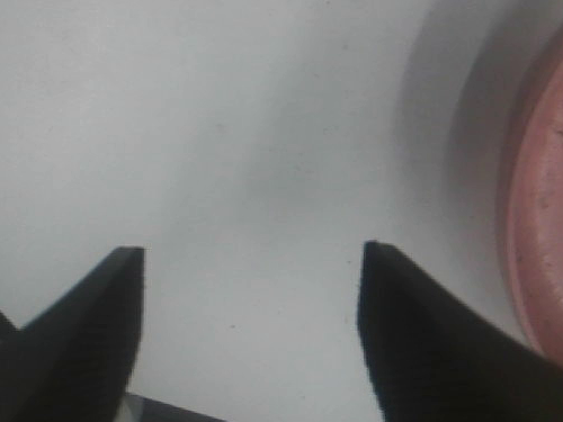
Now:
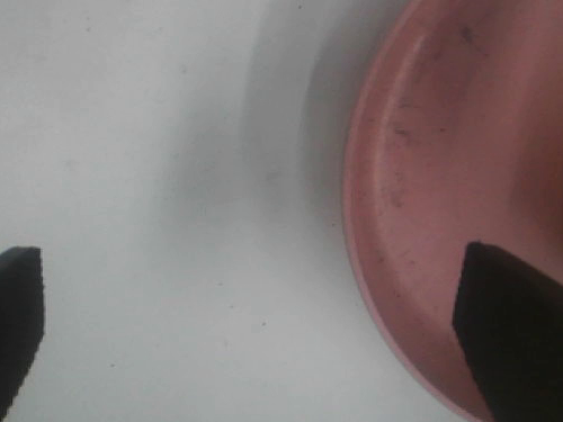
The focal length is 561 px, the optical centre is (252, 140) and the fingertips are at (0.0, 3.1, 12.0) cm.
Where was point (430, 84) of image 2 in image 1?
out of view
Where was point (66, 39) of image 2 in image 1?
[235, 5]
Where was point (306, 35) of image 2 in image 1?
[476, 22]
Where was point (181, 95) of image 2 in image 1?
[340, 70]
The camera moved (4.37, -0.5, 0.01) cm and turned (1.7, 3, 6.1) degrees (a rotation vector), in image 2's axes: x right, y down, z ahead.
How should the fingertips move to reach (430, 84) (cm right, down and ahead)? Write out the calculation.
In image 1: out of view, so can't triangulate
Depth by eye ≈ 21.0 cm
Right of the camera = (x − centre x) × depth ÷ focal length = (430 − 252) × 21.0 ÷ 561 = 6.7 cm
Down from the camera = (y − centre y) × depth ÷ focal length = (84 − 140) × 21.0 ÷ 561 = -2.1 cm
Offset = (right, down, depth) − fingertips = (6.7, -2.1, 21.0) − (0.0, 3.1, 12.0) = (6.7, -5.2, 9.0) cm
Between the fingers? no
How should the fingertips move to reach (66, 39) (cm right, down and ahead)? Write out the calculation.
In image 1: (235, 5)
Lens distortion: small
With the camera's turn undone = (235, 5) rotated by (-1.7, -3, -6.1) degrees = (192, 26)
Shift in x = 192 − 66 = 126 px
Pixels from centre = 192 − 252 = -60 px
Depth = (focal length × move right − pixels from centre × move ahead) ÷ shift = (561 × 4.37 − (-60) × 0.01) ÷ 126 = (2451.57 − (-0.6)) ÷ 126 = 2452.17 ÷ 126 = 19.5 cm
Right of the camera = (x − centre x) × depth ÷ focal length = (66 − 252) × 19.5 ÷ 561 = -6.5 cm
Down from the camera = (y − centre y) × depth ÷ focal length = (39 − 140) × 19.5 ÷ 561 = -3.5 cm
Offset = (right, down, depth) − fingertips = (-6.5, -3.5, 19.5) − (0.0, 3.1, 12.0) = (-6.5, -6.6, 7.5) cm
Between the fingers? no
